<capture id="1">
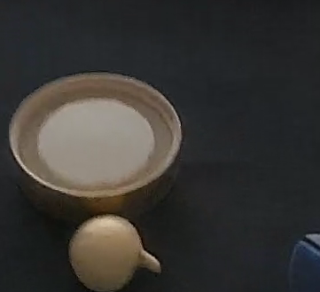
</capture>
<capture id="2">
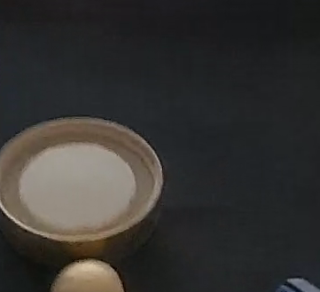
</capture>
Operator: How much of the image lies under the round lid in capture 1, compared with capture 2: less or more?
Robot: more
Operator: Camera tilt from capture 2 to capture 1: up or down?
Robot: down
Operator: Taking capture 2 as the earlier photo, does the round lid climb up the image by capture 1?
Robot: yes
